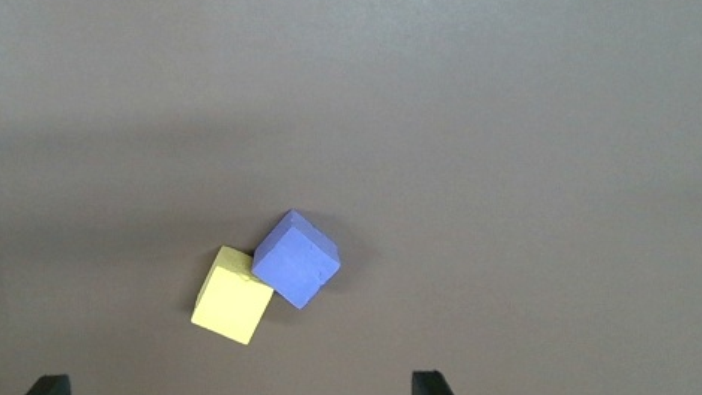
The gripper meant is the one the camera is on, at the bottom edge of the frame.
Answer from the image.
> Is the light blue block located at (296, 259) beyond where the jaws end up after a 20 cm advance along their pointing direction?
Yes
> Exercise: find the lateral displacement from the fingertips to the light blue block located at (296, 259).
1 in to the right
